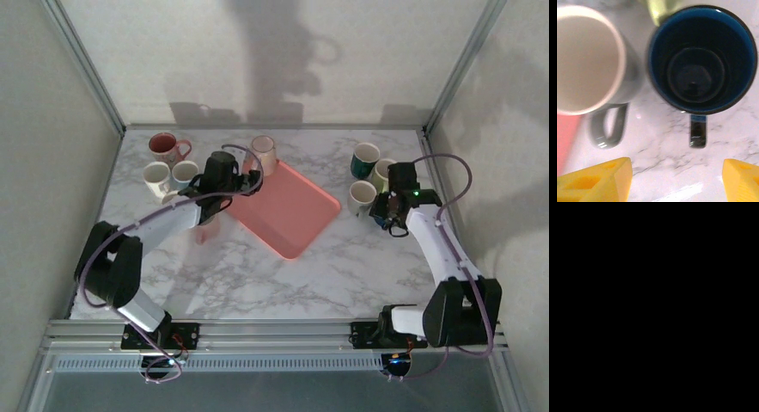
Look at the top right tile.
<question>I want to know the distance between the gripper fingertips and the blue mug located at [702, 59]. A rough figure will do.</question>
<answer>6 inches.</answer>
